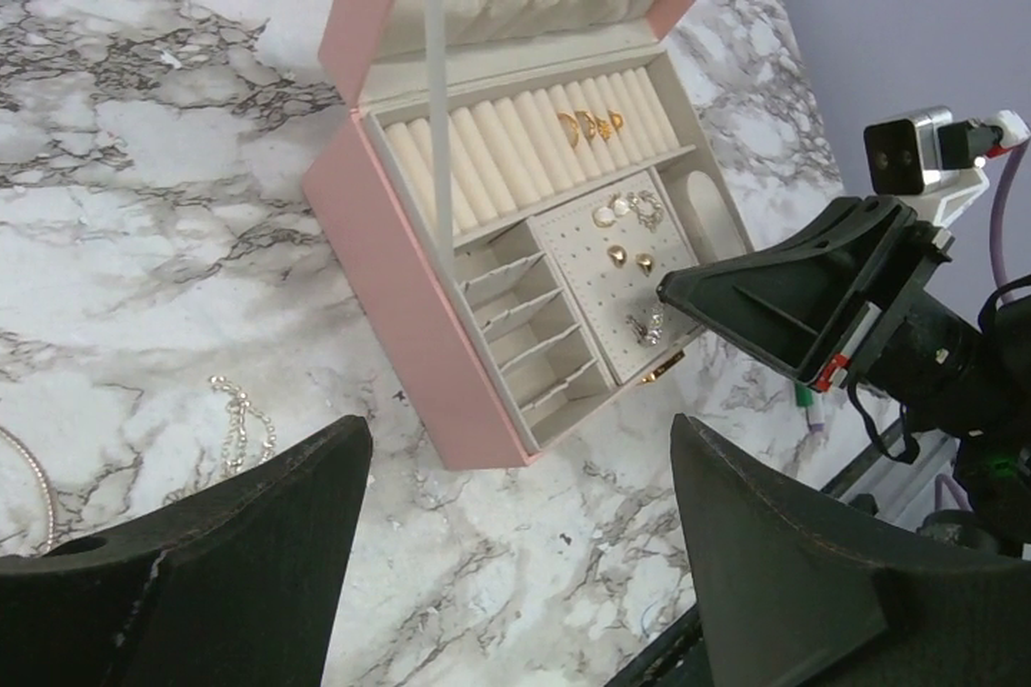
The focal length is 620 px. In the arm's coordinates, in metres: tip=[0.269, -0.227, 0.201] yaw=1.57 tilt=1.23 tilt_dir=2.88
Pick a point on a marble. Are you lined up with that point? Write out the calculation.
Marble: at (139, 275)
Where the gripper would land if lowered vertically: (297, 478)
Error right in the image ≈ -0.077 m
Error up in the image ≈ 0.083 m
Image right, in the arm's axes = (cos(yaw), sin(yaw)) = (cos(1.57), sin(1.57)) = (0.001, 1.000)
Image up, in the arm's axes = (-sin(yaw), cos(yaw)) = (-1.000, 0.001)
Move = error right × image right + error up × image up = -0.077 × (0.001, 1.000) + 0.083 × (-1.000, 0.001) = (-0.083, -0.077) m
New position = tip + move = (0.269, -0.227) + (-0.083, -0.077) = (0.186, -0.304) m
Distance to move = √((-0.083)² + (-0.077)²) = 0.113 m
Lined up (within 0.02 m)? 0.113 ≥ 0.02, so no
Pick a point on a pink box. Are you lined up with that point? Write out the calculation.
Pink box: at (490, 428)
Where the gripper would land if lowered vertically: (297, 478)
Error right in the image ≈ 0.066 m
Error up in the image ≈ 0.021 m
Image right, in the arm's axes = (cos(yaw), sin(yaw)) = (cos(1.57), sin(1.57)) = (0.001, 1.000)
Image up, in the arm's axes = (-sin(yaw), cos(yaw)) = (-1.000, 0.001)
Move = error right × image right + error up × image up = 0.066 × (0.001, 1.000) + 0.021 × (-1.000, 0.001) = (-0.021, 0.066) m
New position = tip + move = (0.269, -0.227) + (-0.021, 0.066) = (0.248, -0.161) m
Distance to move = √((-0.021)² + 0.066²) = 0.069 m
Lined up (within 0.02 m)? 0.069 ≥ 0.02, so no
